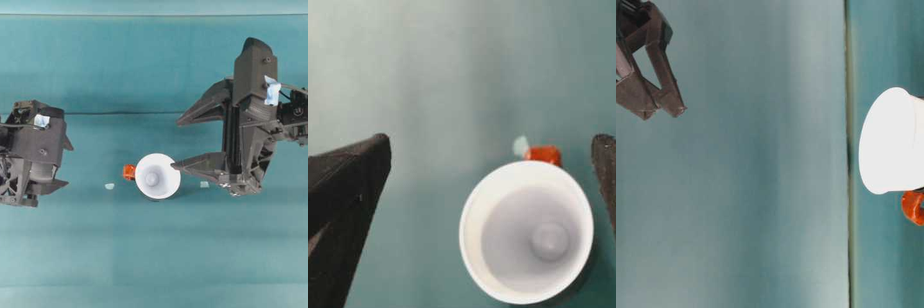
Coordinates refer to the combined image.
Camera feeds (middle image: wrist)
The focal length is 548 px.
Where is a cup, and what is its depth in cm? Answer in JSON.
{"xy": [527, 232], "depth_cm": 38.7}
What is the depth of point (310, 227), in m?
0.080
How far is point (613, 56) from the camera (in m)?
0.451
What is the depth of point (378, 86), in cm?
47.2
